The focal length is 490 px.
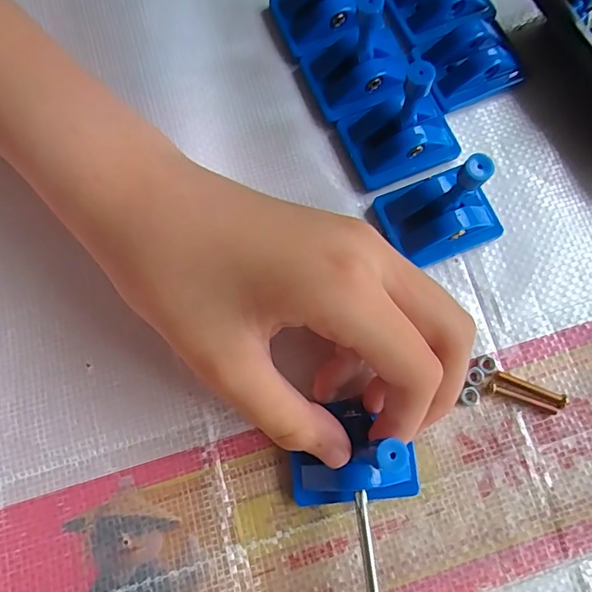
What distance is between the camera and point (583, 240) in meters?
0.204

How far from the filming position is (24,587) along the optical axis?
0.164 meters

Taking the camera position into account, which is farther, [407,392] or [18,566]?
[18,566]

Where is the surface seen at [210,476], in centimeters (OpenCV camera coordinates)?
(-3.1, 6.4, 17.5)

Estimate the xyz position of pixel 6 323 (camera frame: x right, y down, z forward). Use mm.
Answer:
(-110, 10, 187)

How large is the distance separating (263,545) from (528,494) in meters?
0.096

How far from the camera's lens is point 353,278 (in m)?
0.132

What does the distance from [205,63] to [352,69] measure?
0.220 ft

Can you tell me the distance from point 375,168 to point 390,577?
0.153m

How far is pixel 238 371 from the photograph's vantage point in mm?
143

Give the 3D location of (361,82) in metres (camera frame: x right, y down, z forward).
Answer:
(0.028, -0.090, 0.207)

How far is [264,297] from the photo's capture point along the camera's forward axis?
0.441 feet

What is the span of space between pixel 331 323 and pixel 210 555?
97mm

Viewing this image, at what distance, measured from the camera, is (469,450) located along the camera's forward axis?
182 millimetres

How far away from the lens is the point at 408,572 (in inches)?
6.66

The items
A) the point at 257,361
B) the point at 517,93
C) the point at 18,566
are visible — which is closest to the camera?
the point at 257,361

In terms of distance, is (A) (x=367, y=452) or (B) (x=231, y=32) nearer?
(A) (x=367, y=452)

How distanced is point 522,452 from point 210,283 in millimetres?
131

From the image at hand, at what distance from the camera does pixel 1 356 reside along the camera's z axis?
0.183 meters

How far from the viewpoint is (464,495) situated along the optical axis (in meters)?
0.178

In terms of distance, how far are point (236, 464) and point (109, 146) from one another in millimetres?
116

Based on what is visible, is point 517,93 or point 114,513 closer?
point 114,513

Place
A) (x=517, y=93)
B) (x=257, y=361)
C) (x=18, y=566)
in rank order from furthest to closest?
(x=517, y=93), (x=18, y=566), (x=257, y=361)
